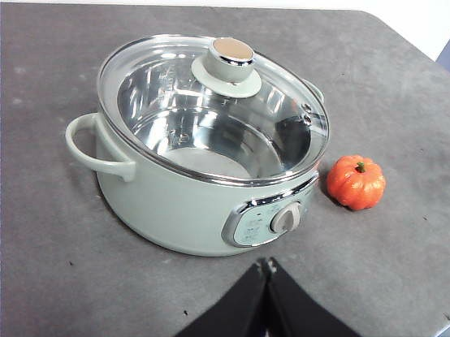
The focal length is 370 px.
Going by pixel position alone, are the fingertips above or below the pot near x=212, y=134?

Below.

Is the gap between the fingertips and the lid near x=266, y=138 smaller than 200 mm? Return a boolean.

False

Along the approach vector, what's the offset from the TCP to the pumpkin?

367 mm.

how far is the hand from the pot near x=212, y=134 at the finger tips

406 mm.

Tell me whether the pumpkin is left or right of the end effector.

Right.

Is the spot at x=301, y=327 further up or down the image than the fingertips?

Down.

